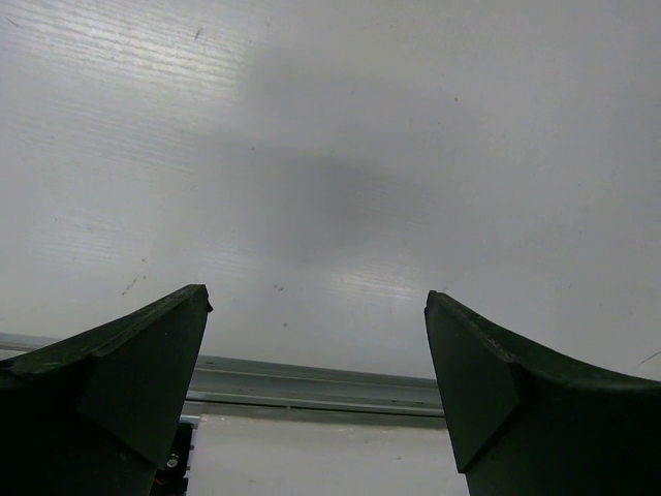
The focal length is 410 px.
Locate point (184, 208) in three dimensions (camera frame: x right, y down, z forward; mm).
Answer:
(-120, -36, 332)

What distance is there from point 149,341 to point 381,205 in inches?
11.00

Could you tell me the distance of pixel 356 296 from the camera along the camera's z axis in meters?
0.391

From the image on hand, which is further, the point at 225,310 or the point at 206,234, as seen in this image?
the point at 225,310

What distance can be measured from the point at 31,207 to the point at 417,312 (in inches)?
13.74

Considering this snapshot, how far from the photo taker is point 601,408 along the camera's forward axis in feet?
0.174

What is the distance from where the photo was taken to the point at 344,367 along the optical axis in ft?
1.386

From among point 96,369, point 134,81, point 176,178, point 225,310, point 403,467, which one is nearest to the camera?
point 96,369

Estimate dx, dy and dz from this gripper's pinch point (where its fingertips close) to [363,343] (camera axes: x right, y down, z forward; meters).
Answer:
(0.039, 0.077, 0.265)

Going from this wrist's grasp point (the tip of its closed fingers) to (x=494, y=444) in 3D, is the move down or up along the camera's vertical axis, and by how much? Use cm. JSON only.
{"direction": "down", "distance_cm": 2.6}

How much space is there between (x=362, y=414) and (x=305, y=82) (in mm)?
354

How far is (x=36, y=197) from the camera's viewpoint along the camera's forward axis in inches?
12.17

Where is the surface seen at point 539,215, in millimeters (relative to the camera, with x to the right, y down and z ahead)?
(204, -35, 393)

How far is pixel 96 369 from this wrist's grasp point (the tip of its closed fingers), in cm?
8.1

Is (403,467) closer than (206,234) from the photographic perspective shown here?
No

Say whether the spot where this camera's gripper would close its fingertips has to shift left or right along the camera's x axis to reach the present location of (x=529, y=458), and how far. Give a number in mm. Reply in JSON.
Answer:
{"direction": "right", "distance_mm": 43}

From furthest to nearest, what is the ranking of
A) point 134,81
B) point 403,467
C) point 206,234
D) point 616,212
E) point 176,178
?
point 403,467 > point 616,212 > point 206,234 > point 176,178 > point 134,81

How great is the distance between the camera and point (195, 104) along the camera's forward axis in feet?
0.997

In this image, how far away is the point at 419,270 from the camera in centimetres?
39.3

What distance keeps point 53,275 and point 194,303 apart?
0.881 ft

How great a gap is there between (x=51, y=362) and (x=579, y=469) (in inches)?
3.70

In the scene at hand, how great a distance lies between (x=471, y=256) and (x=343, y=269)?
12.8cm

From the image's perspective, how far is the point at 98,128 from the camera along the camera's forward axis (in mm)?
298

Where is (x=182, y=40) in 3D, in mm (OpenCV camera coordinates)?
(-106, -150, 287)

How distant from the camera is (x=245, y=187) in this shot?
0.334 metres

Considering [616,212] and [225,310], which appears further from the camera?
[616,212]

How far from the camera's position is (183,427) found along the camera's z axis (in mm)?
412
